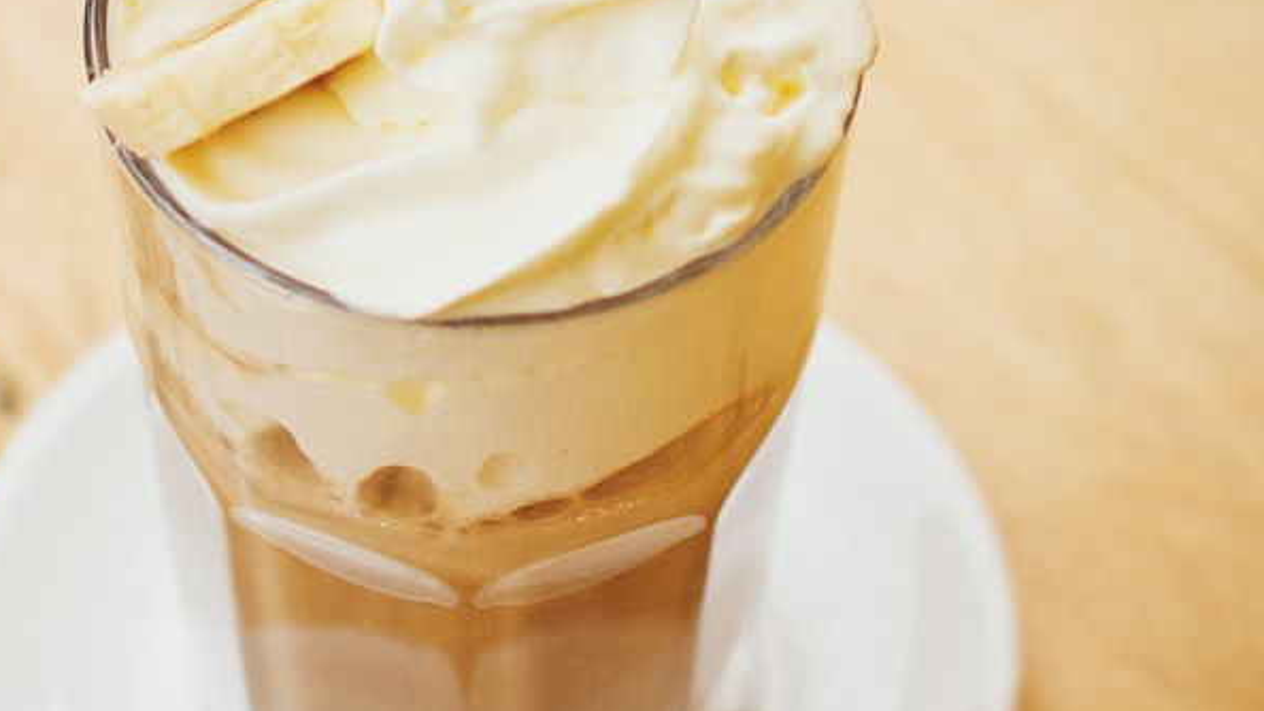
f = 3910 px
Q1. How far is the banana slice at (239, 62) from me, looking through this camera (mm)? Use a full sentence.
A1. The banana slice at (239, 62) sits 433 mm from the camera.

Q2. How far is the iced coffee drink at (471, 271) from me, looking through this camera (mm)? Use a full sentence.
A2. The iced coffee drink at (471, 271) sits 426 mm from the camera.

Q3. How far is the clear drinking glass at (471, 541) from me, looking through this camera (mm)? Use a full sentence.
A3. The clear drinking glass at (471, 541) sits 463 mm from the camera.

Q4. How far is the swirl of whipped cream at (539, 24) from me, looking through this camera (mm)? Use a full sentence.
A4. The swirl of whipped cream at (539, 24) sits 436 mm from the camera.

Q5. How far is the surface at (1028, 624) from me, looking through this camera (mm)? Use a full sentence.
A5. The surface at (1028, 624) sits 530 mm from the camera.

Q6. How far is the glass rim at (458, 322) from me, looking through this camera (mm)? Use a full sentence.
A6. The glass rim at (458, 322) sits 422 mm from the camera.

